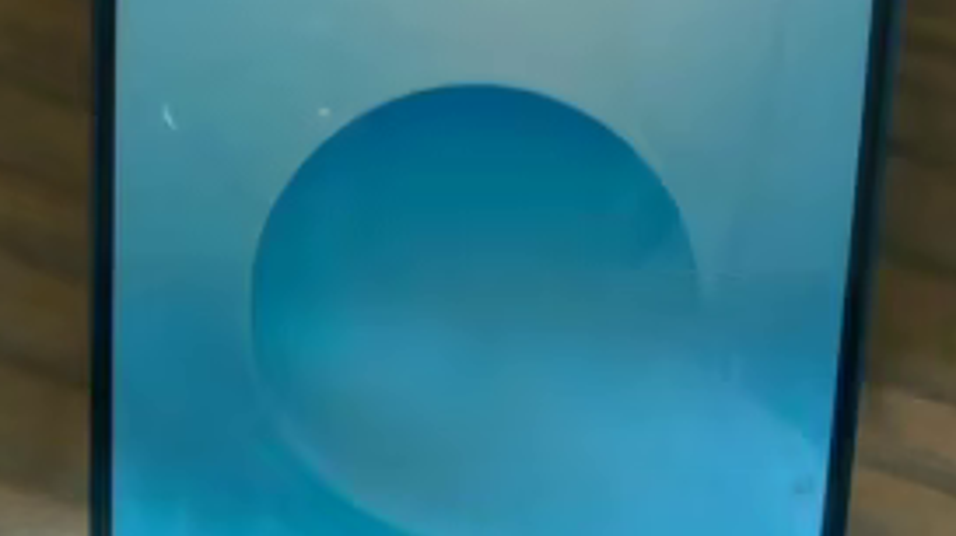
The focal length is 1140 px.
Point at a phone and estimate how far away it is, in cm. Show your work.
Position in the image: (499, 5)
Endpoints: (97, 312), (860, 334)
Span in the image = sqrt((860 - 97)**2 + (334 - 312)**2) = 763 px
True span ~ 7.4 cm
Depth = focal length * true span / span in the image = 1140 * 7.4 / 763 = 11.1 cm
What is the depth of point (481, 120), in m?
0.107
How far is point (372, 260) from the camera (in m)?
0.109
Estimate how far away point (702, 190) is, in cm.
10.8
